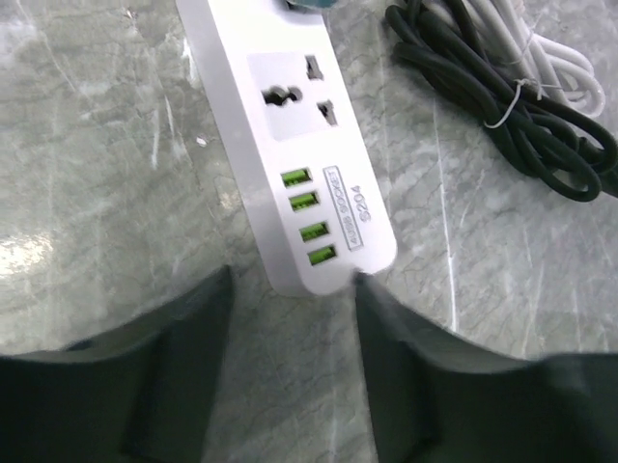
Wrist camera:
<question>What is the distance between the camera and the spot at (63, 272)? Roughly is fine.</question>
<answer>~13 centimetres</answer>
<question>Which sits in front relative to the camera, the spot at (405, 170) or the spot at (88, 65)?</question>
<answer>the spot at (88, 65)</answer>
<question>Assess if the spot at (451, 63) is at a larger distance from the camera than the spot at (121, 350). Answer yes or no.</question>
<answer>yes</answer>
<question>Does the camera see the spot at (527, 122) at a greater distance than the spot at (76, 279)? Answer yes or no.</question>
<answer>yes</answer>
